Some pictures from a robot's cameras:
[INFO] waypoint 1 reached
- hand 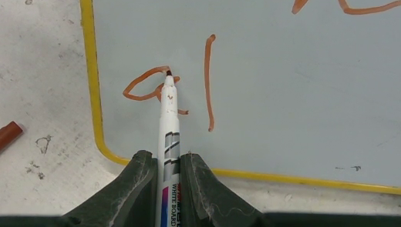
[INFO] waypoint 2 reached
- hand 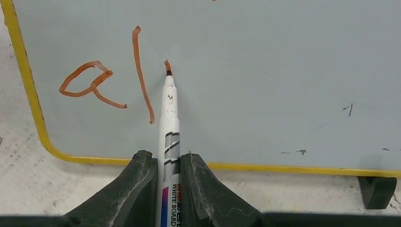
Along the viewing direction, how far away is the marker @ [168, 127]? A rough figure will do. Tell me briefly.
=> 0.15 meters or so.
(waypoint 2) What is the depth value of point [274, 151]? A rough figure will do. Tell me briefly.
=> 0.22 meters from the camera.
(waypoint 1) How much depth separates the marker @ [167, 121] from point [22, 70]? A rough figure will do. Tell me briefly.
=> Approximately 0.12 meters.
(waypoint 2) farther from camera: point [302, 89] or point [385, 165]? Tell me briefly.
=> Farther: point [385, 165]
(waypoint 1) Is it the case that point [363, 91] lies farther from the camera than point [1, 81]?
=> no
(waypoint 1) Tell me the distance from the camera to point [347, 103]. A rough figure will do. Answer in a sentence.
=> The camera is 0.19 meters from point [347, 103].
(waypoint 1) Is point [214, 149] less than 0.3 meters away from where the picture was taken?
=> yes
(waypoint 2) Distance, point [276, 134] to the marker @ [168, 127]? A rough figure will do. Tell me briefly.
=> roughly 0.09 meters
